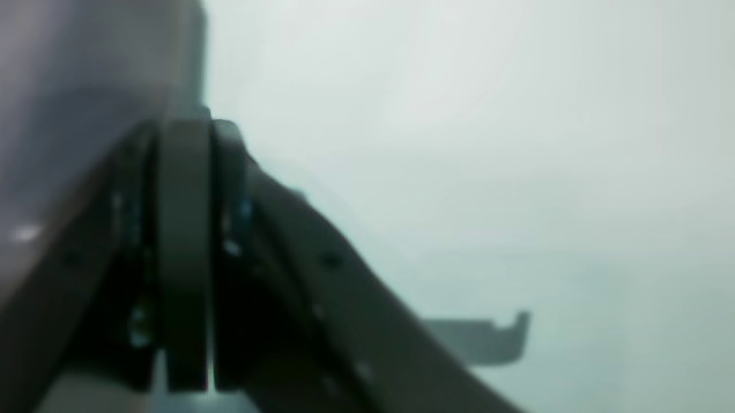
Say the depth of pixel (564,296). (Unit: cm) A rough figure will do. 16 centimeters
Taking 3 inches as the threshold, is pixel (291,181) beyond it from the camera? yes
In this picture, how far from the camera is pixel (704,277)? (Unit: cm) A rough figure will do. 17 centimeters
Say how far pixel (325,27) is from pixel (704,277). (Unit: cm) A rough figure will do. 11 centimeters
